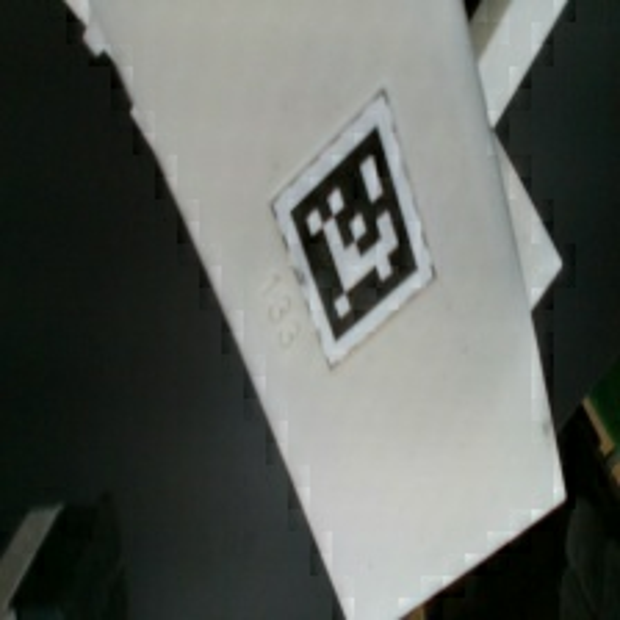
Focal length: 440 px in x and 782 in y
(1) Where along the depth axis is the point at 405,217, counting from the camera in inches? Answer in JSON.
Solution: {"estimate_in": 3.4}
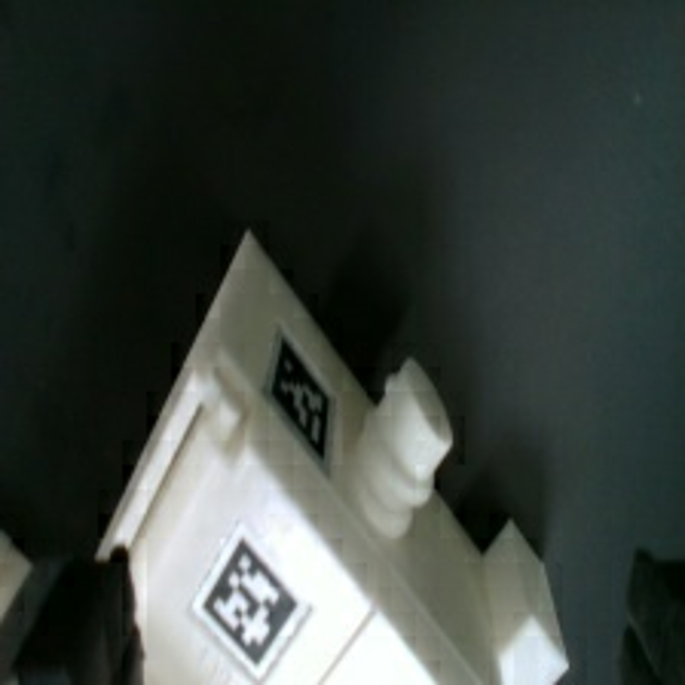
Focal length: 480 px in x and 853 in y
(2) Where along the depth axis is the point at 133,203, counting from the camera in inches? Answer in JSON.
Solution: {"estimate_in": 6.6}
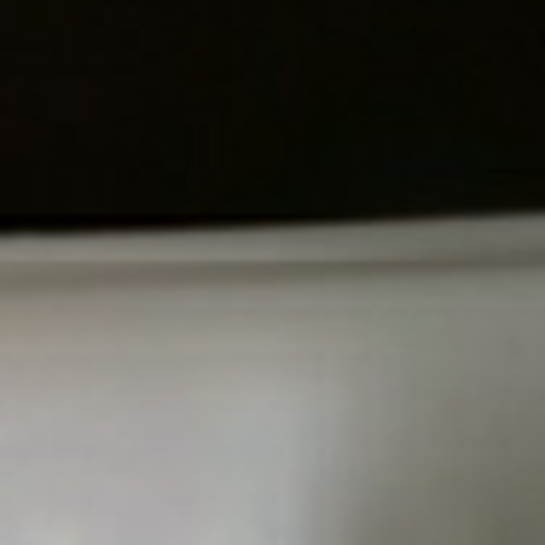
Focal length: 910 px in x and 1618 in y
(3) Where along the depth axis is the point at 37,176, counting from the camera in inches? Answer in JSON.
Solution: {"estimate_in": 5.4}
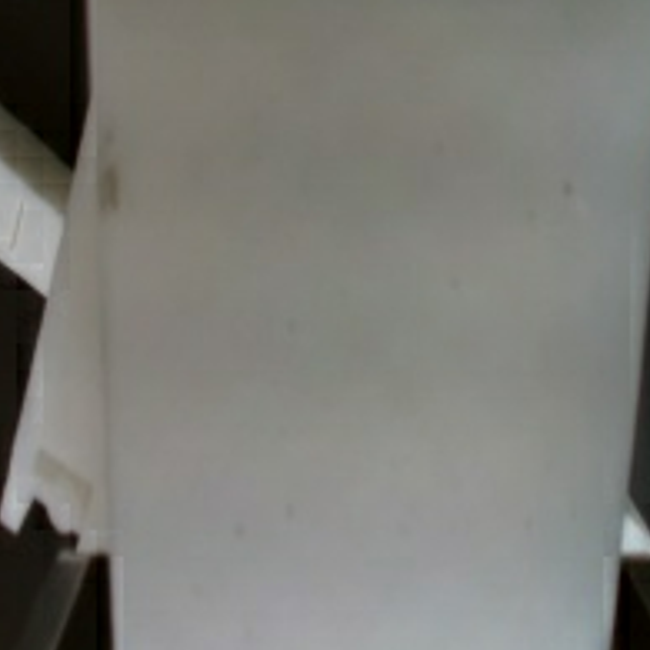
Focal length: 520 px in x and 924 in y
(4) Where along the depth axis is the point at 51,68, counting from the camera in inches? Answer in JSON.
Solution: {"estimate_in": 8.4}
